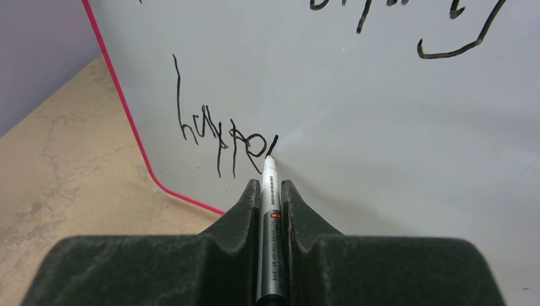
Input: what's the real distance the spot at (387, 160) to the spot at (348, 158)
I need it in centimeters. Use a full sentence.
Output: The spot at (387, 160) and the spot at (348, 158) are 2.4 cm apart.
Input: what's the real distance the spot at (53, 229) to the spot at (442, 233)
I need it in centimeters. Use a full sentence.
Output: The spot at (53, 229) and the spot at (442, 233) are 39.9 cm apart.
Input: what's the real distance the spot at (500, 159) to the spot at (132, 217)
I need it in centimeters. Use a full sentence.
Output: The spot at (500, 159) and the spot at (132, 217) are 33.7 cm apart.
